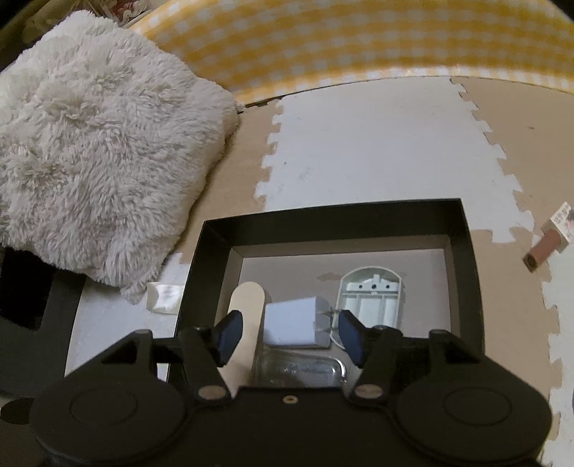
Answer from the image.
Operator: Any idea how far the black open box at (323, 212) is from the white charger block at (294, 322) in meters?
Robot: 0.082
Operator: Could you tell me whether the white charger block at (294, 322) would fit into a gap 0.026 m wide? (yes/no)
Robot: no
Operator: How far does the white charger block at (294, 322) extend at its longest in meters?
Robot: 0.053
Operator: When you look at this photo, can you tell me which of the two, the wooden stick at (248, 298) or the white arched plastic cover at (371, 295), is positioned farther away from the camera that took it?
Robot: wooden stick
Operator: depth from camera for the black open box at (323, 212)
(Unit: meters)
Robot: 0.184
